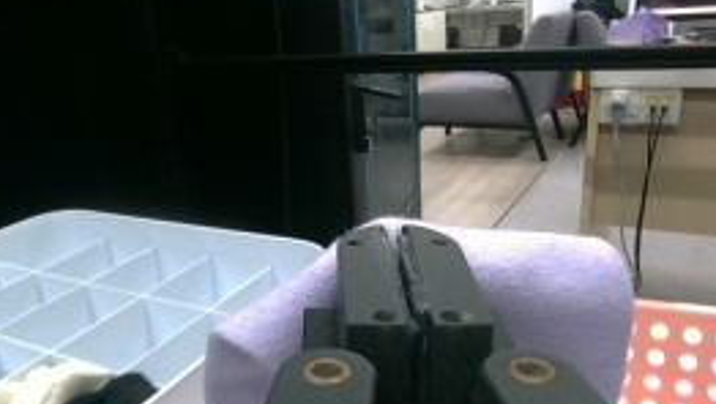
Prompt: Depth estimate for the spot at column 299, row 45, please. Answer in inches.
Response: ~56.3in

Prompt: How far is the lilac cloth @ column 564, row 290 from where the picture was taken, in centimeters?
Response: ~10.6cm

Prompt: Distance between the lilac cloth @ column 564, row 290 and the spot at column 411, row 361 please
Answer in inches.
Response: ~1.6in

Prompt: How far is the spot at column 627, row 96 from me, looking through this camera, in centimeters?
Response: ~140.1cm

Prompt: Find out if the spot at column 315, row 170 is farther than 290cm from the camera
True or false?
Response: false

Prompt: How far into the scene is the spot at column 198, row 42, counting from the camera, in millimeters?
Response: ~1491mm

